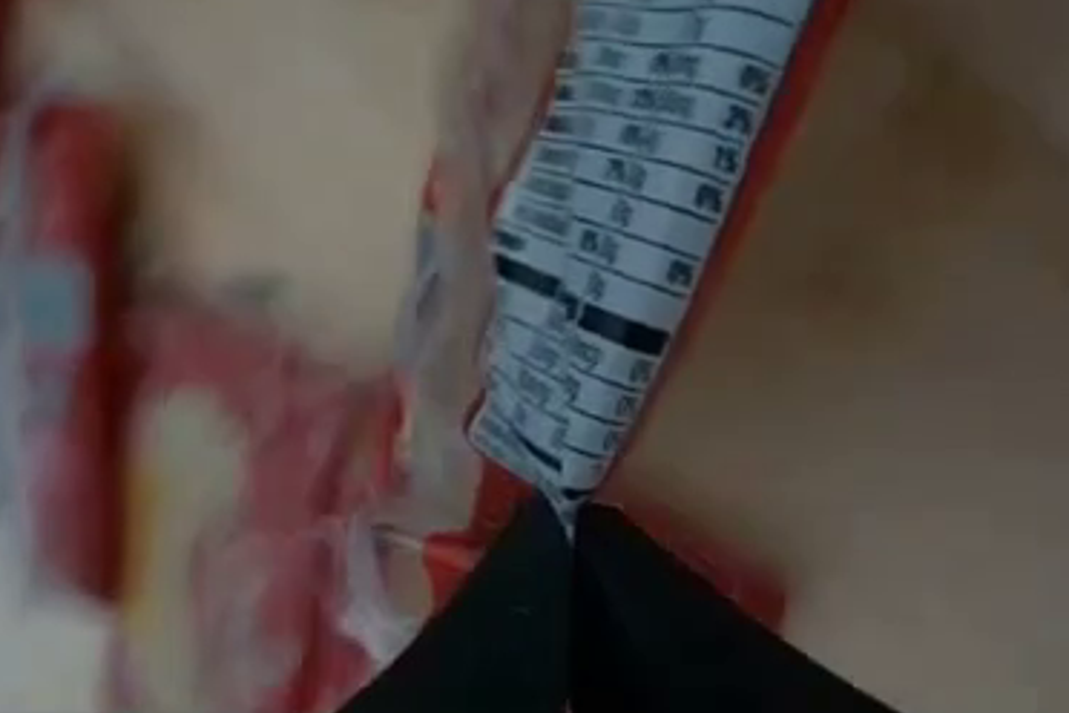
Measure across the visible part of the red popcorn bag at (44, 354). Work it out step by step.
True span: about 15.8 cm
Edge pixels: (42, 581), (47, 98)
Apparent span = sqrt((47 - 42)^2 + (581 - 98)^2) = 483 px
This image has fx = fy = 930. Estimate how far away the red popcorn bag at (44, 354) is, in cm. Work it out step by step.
Distance from the camera = focal length * true span / apparent span = 930 * 15.8 / 483 = 30.4 cm
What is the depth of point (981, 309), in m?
0.136
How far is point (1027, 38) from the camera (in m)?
0.127
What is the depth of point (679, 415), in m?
0.167
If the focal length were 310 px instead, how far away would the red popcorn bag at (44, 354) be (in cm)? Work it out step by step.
Distance from the camera = focal length * true span / apparent span = 310 * 15.8 / 483 = 10.1 cm
